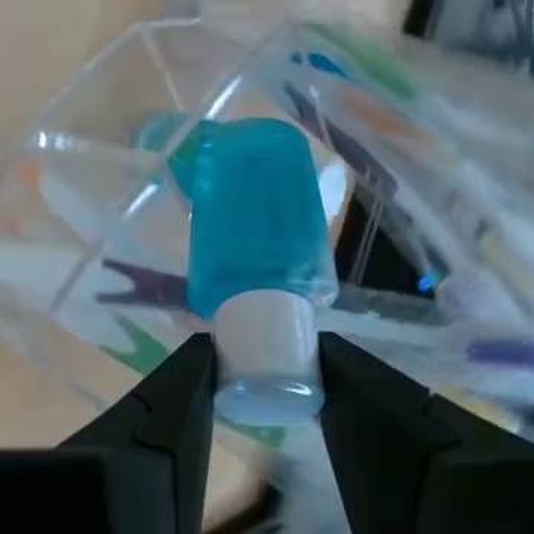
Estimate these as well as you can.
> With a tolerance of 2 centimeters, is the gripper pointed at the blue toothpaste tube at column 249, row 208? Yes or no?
no
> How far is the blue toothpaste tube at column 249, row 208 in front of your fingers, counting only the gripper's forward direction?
approximately 0.9 centimeters
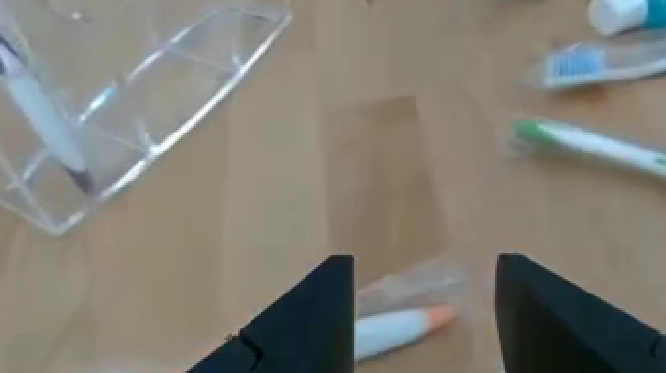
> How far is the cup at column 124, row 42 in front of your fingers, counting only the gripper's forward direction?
approximately 28.0 centimeters
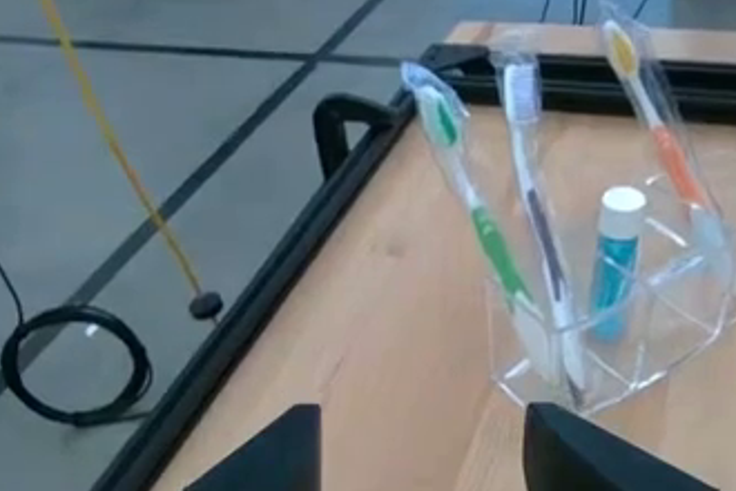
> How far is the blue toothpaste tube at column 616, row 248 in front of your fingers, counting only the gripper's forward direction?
approximately 27.8 centimeters
